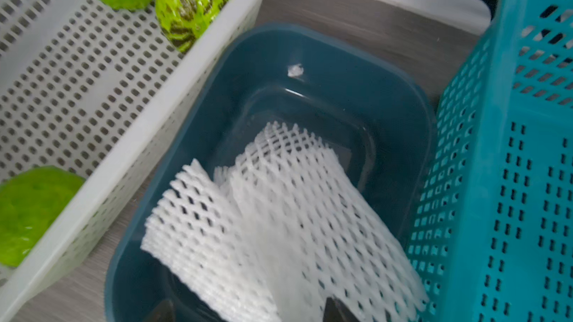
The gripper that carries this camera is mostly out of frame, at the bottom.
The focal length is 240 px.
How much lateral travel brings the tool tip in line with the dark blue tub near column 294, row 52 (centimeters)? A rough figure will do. Roughly 3 cm right.
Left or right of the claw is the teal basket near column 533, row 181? Right, no doubt.
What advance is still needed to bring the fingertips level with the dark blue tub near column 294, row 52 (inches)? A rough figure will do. Approx. 6 in.
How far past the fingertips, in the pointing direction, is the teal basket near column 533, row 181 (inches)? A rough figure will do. Looks like 5 in.
